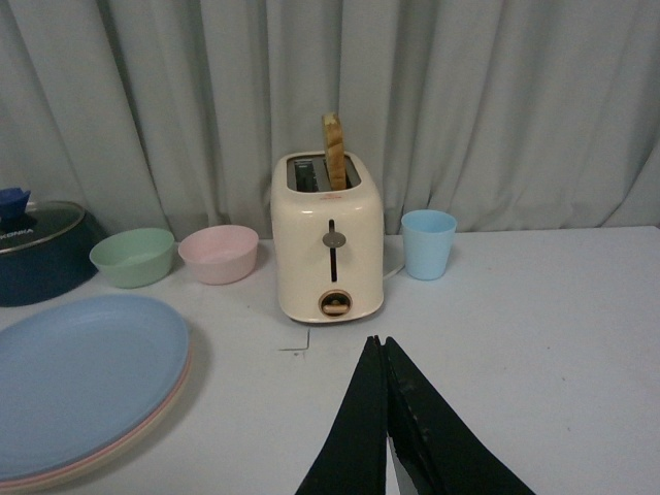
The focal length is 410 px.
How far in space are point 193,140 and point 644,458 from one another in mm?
637

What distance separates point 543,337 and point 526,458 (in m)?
0.174

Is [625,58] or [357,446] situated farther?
[625,58]

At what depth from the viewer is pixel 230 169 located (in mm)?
634

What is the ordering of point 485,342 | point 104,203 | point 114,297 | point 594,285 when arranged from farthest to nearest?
point 104,203, point 594,285, point 114,297, point 485,342

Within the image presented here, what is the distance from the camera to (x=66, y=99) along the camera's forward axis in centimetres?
56.5

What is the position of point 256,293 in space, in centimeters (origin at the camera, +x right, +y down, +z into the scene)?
(-10.6, 5.8, 58.6)

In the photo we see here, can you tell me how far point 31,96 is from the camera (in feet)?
1.878

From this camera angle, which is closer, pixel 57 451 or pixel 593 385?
pixel 57 451

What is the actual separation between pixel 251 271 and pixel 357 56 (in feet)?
1.125

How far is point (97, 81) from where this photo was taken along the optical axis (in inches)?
21.86

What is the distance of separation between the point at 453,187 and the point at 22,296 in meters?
0.658

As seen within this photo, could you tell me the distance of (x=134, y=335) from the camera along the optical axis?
1.636ft

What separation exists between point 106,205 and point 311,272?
15.99 inches

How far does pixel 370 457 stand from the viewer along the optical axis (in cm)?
6.2

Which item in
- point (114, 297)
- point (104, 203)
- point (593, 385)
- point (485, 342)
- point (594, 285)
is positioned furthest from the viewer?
point (104, 203)

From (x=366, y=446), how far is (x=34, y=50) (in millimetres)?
673

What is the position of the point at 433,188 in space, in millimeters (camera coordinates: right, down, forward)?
(166, -103, 660)

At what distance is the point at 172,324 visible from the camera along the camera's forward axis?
0.479 meters

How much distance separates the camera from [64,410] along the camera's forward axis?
16.15 inches

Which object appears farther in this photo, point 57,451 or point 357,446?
point 57,451

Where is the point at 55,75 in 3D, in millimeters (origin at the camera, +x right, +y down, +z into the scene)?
(-369, -237, 546)

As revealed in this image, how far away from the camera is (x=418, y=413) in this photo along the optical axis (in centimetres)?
7.2
